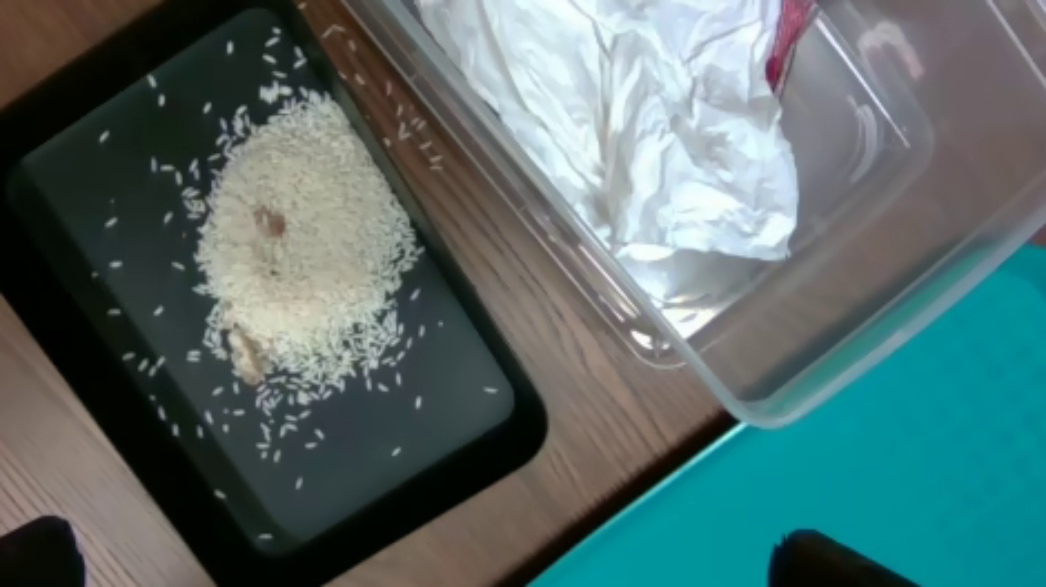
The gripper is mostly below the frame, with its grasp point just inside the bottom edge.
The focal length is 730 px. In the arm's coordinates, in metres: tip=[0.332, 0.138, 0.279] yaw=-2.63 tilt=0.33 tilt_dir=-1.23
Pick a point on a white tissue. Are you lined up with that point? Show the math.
White tissue: pixel (602, 27)
Spot straight below the gripper: (398, 297)
Offset right in the image ≈ 0.091 m
Offset up in the image ≈ 0.127 m
Image right, in the arm's axes = (cos(yaw), sin(yaw)) = (cos(-2.63), sin(-2.63)) = (-0.872, -0.490)
Image up, in the arm's axes = (-sin(yaw), cos(yaw)) = (0.490, -0.872)
Move = offset right × image right + offset up × image up = 0.091 × (-0.872, -0.490) + 0.127 × (0.490, -0.872) = (-0.017, -0.155) m
Target = tip + move = (0.332, 0.138) + (-0.017, -0.155) = (0.315, -0.017) m
Length of the move = √((-0.017)² + (-0.155)²) = 0.156 m
Lined up (within 0.02 m)? 0.156 ≥ 0.02, so no
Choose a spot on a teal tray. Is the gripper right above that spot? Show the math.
Teal tray: pixel (958, 468)
Spot straight below the gripper: (398, 297)
Offset right in the image ≈ 0.314 m
Offset up in the image ≈ -0.096 m
Image right, in the arm's axes = (cos(yaw), sin(yaw)) = (cos(-2.63), sin(-2.63)) = (-0.872, -0.490)
Image up, in the arm's axes = (-sin(yaw), cos(yaw)) = (0.490, -0.872)
Move = offset right × image right + offset up × image up = 0.314 × (-0.872, -0.490) + (-0.096) × (0.490, -0.872) = (-0.321, -0.070) m
Target = tip + move = (0.332, 0.138) + (-0.321, -0.070) = (0.011, 0.068) m
Length of the move = √((-0.321)² + (-0.070)²) = 0.329 m
Lined up (within 0.02 m)? 0.329 ≥ 0.02, so no
